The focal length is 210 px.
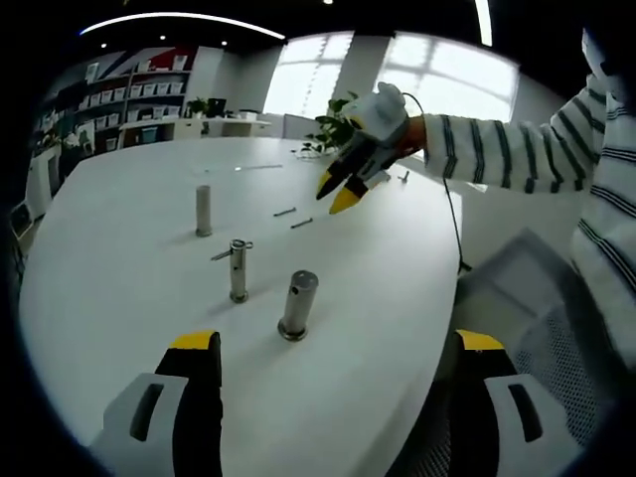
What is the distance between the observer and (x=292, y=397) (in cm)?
12.4

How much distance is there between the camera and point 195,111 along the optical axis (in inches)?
84.36

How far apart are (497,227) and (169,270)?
8.738ft

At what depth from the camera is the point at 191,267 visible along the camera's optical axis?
195mm

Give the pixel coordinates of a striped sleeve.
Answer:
(518, 149)

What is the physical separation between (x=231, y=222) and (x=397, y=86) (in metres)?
2.823

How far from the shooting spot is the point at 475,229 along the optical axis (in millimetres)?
2041

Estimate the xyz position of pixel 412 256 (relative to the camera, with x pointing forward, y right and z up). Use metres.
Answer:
(0.358, 0.144, -0.023)

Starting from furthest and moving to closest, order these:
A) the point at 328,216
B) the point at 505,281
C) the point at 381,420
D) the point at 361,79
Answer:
the point at 361,79
the point at 328,216
the point at 505,281
the point at 381,420

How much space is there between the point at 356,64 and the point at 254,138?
2393 millimetres

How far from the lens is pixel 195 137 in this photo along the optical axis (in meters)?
2.078

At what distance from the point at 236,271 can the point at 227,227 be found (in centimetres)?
14.2

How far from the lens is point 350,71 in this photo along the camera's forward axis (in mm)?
2264

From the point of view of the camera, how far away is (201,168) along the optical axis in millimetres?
451

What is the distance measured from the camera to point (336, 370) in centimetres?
15.4

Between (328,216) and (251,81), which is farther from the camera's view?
(251,81)

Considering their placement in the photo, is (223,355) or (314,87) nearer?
(223,355)

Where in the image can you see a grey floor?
[537,287]

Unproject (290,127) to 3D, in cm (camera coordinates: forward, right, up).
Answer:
(154.2, -34.4, 96.6)
